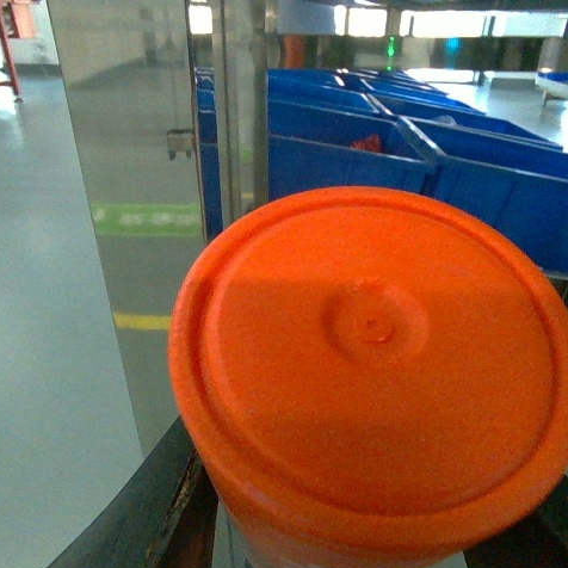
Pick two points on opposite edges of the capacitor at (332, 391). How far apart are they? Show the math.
Real size ≈ 5.2 cm
Edge pixels: (199, 454), (554, 289)
Size in pixels = √((554 - 199)² + (454 - 289)²) = 391 px
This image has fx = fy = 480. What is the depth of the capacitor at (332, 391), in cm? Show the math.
Depth = focal length · real size / size in pixels = 480 · 5.2 / 391 = 6.4 cm
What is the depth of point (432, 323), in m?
0.06
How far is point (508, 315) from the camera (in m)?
0.06
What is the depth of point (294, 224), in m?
0.07
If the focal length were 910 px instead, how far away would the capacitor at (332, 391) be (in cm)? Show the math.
Depth = focal length · real size / size in pixels = 910 · 5.2 / 391 = 12.1 cm
